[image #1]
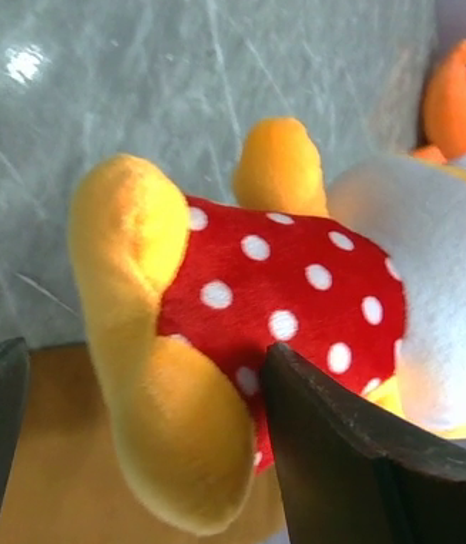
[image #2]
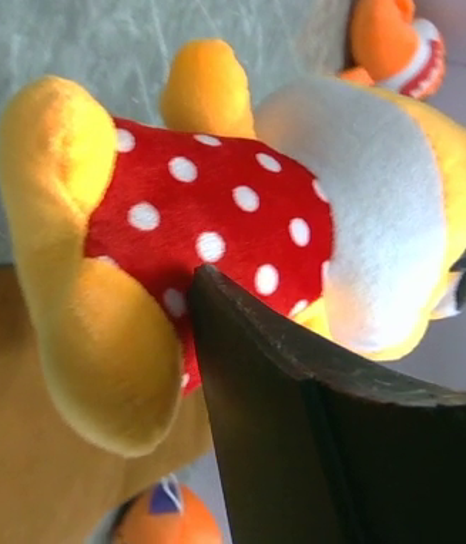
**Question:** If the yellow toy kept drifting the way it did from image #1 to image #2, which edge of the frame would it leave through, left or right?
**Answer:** left

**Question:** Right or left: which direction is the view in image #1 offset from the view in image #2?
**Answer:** left

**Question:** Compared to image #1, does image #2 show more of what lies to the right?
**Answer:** yes

